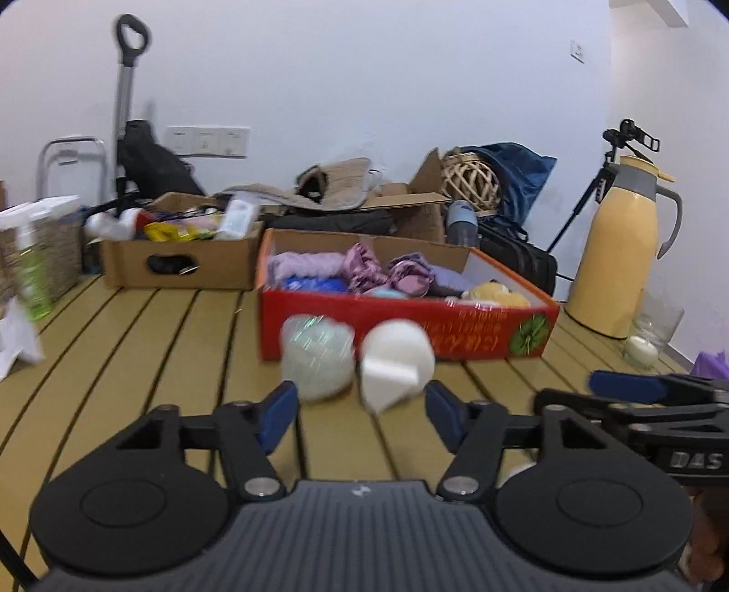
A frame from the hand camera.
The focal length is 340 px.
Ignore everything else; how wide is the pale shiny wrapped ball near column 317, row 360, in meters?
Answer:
0.054 meters
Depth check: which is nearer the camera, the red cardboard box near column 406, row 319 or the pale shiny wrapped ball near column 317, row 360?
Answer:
the pale shiny wrapped ball
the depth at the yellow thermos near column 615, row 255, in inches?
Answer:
17.0 inches
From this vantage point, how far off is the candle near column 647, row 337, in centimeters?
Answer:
37.0 centimeters
